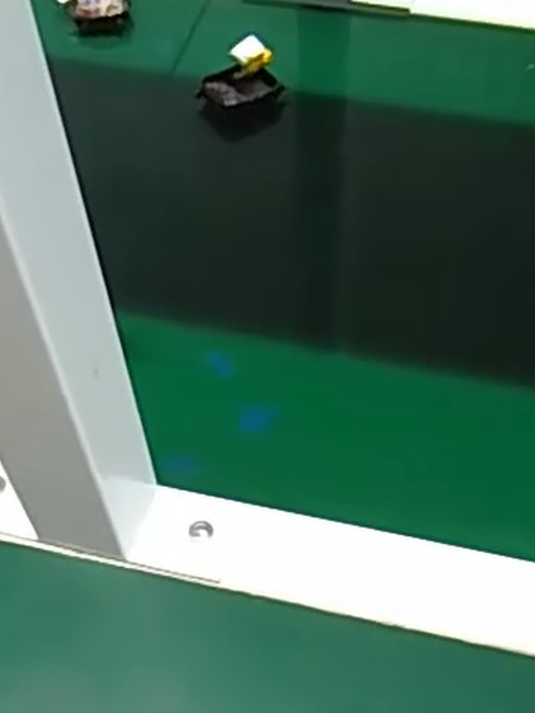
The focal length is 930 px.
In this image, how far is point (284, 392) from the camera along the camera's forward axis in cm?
43.8

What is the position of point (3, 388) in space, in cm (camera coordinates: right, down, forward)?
(-8.5, 1.1, 30.6)

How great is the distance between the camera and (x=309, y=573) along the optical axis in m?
0.38

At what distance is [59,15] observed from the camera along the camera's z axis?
654 millimetres

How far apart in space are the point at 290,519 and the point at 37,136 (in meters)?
0.20

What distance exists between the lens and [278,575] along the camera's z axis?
0.38m

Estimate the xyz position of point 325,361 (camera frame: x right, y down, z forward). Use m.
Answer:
(0.028, 0.003, 0.442)

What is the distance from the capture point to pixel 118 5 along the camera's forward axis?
65.4 centimetres

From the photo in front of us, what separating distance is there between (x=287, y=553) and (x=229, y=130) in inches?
12.33

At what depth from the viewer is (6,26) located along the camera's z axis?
9.21 inches

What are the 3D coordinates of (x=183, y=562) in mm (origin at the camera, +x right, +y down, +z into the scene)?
(-35, 85, 379)

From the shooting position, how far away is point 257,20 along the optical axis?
0.67 metres

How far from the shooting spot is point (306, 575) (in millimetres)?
378

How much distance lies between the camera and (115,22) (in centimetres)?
65.8

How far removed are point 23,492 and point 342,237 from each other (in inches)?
19.67

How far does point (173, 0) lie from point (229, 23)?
1.70 inches
